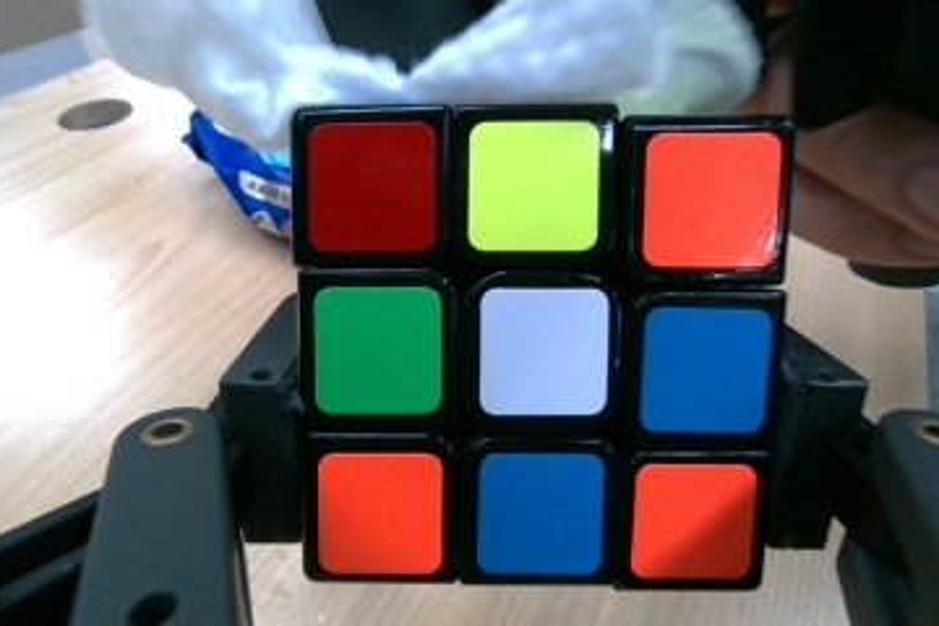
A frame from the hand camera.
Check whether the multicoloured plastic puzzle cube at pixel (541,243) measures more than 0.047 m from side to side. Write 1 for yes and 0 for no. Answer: 1
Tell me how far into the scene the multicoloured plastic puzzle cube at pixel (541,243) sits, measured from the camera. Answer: 0.070 m.
